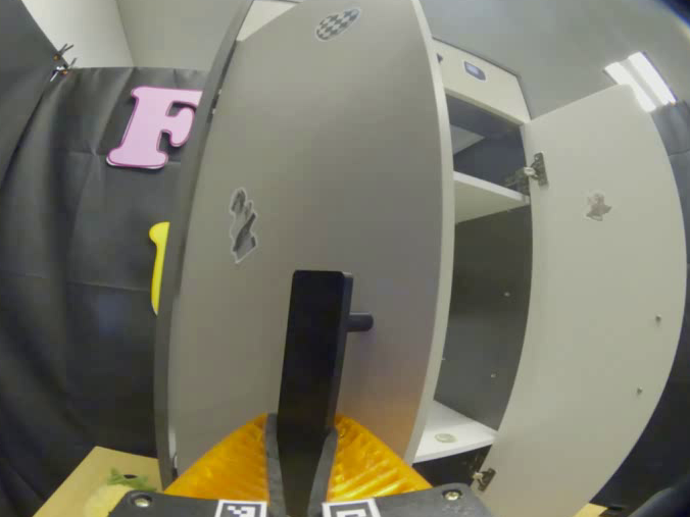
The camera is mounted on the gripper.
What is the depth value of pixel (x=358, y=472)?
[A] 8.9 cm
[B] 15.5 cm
[A] 8.9 cm
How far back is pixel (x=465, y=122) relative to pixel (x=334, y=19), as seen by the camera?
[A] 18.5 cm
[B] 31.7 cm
[B] 31.7 cm
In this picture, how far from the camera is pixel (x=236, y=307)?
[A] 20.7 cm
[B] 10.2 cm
[A] 20.7 cm
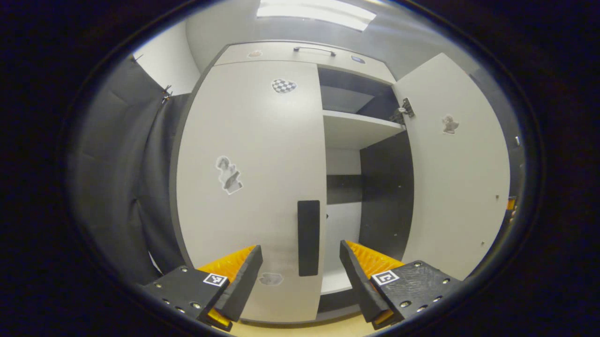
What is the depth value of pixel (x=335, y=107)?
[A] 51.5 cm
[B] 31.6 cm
[A] 51.5 cm
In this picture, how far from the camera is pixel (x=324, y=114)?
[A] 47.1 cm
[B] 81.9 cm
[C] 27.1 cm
[C] 27.1 cm
